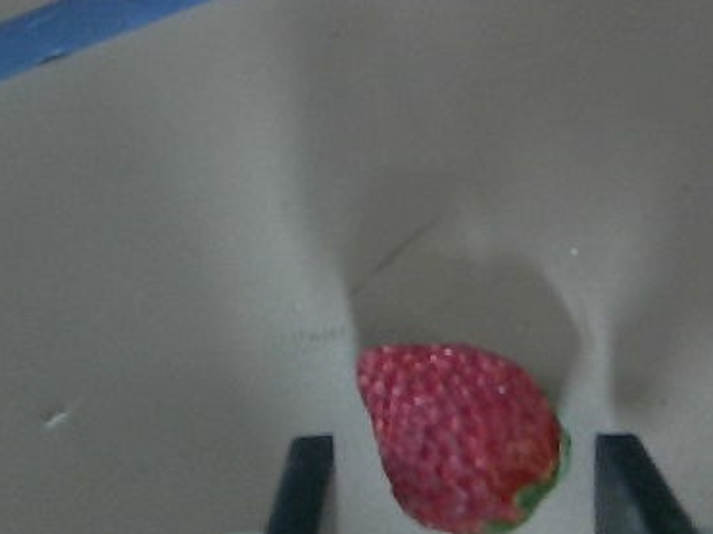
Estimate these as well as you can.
### Gripper-to-strawberry alignment offset, please.
Right 0.1 cm, up 1.3 cm

